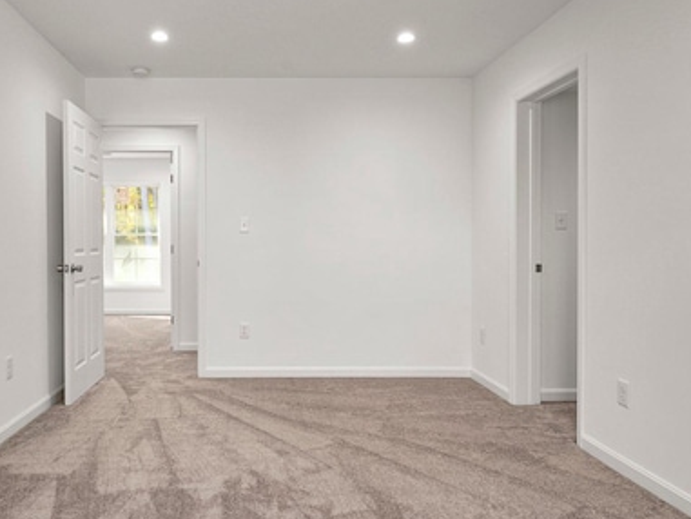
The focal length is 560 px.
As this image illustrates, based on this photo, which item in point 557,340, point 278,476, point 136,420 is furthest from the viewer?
point 557,340

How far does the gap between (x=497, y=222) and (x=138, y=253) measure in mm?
5975

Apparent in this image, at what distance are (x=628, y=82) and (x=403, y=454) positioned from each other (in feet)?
6.71

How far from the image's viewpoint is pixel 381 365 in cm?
459

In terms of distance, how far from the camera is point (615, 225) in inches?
114

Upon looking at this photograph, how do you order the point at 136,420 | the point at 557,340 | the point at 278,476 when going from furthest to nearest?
the point at 557,340 > the point at 136,420 > the point at 278,476

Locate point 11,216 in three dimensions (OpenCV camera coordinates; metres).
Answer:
(-1.85, -0.24, 2.85)

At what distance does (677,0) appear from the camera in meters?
2.52

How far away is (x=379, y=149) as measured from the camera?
15.0ft

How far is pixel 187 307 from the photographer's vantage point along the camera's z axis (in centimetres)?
560

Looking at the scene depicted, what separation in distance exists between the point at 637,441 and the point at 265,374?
2.56 metres

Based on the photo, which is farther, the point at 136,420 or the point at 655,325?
the point at 136,420

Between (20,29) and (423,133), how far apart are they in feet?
9.75

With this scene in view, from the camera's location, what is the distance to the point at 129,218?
8.30 metres

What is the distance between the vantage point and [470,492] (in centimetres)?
249

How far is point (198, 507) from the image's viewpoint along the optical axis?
2.17 metres

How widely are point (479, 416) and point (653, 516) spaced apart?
1.29 meters

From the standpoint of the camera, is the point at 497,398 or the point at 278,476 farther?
the point at 497,398

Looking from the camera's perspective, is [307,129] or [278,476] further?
[307,129]

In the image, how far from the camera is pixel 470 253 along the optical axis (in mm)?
4698

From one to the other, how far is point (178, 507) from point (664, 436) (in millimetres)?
2033

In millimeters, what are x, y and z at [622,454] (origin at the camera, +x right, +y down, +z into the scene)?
(1254, 905, 2843)

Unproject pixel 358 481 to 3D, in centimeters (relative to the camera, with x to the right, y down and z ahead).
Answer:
(4, 99, 253)
